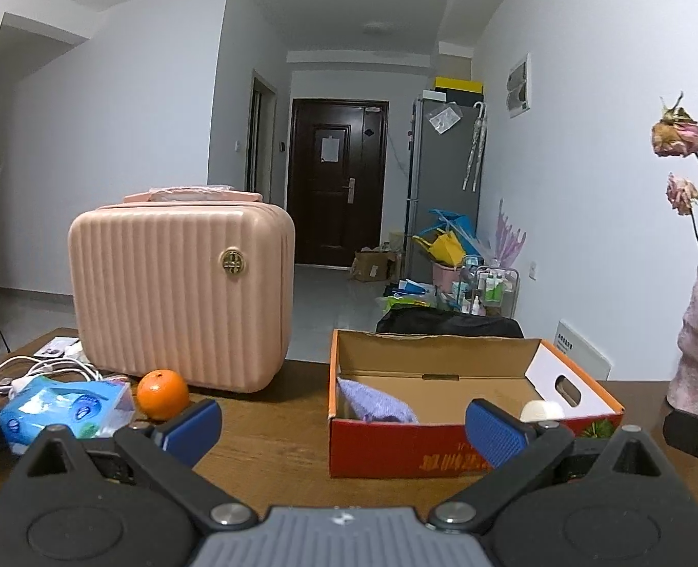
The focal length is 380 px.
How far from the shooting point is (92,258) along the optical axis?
419mm

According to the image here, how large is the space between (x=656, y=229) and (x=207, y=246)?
1111 mm

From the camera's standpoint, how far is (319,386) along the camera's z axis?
1.681 feet

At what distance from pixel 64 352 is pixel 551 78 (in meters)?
2.071

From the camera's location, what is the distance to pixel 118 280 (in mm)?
424

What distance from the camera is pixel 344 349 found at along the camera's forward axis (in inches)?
21.30

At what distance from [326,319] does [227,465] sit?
2.678m

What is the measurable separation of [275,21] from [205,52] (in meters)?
1.293

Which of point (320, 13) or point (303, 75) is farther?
point (303, 75)

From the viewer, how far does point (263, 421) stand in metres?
0.420

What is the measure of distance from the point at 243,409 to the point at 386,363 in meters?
0.216

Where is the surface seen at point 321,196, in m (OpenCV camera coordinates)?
(-0.340, -1.080, 4.680)

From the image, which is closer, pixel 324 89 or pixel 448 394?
pixel 448 394

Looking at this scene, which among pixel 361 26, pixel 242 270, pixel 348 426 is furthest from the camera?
pixel 361 26

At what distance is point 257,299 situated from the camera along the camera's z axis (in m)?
0.424

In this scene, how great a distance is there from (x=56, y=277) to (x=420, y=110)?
11.299 ft

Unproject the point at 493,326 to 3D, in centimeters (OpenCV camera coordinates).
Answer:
(46.2, 13.4, 116.2)

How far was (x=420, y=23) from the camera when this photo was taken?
3.011m

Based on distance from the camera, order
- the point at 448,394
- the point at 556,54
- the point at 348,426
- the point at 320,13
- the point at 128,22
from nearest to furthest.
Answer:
the point at 348,426 < the point at 448,394 < the point at 556,54 < the point at 128,22 < the point at 320,13

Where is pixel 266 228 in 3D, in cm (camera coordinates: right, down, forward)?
(-9.0, -6.1, 41.2)

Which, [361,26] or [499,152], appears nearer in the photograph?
[499,152]

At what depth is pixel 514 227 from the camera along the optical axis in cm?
205.4

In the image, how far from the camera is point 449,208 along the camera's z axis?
9.524 feet
